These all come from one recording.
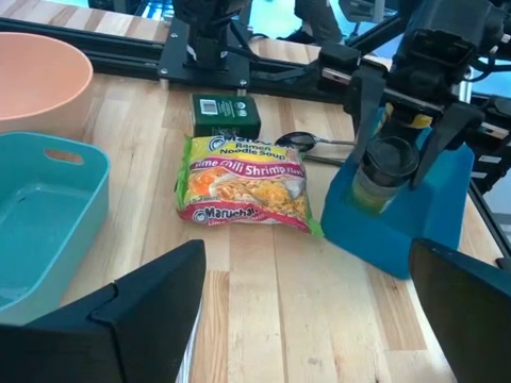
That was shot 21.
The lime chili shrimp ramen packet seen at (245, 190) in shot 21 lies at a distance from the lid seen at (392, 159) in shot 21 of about 138 mm.
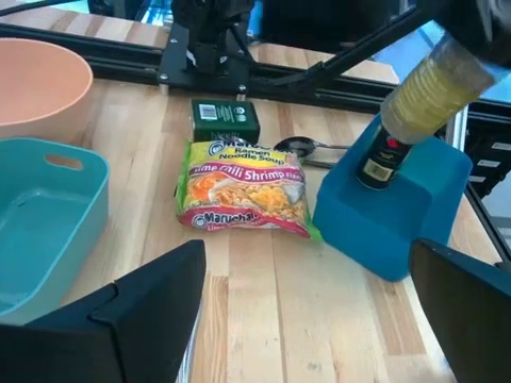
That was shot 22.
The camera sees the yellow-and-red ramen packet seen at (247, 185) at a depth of 344 mm.
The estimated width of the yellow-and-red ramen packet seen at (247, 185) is 131 mm.
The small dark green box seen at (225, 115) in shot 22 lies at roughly 427 mm from the camera.
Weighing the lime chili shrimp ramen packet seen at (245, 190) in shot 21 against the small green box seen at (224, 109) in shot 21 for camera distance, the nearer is the lime chili shrimp ramen packet.
